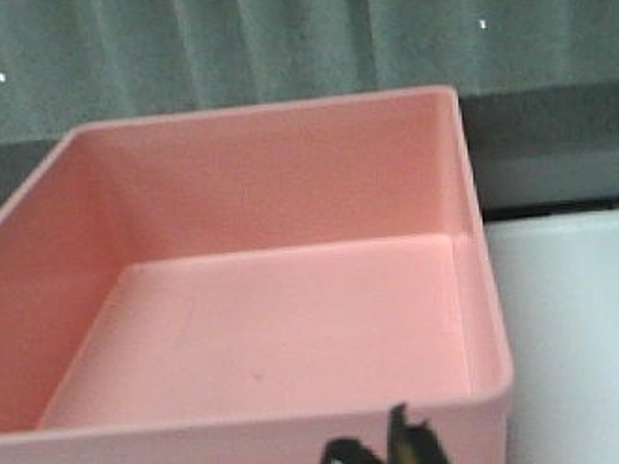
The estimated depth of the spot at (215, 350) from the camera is 51.2 centimetres.
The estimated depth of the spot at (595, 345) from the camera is 47.1 centimetres.
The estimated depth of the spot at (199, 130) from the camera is 57.6 centimetres.
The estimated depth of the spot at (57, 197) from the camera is 53.6 centimetres.
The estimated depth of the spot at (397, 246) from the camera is 59.2 centimetres.
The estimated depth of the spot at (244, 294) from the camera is 56.4 centimetres.
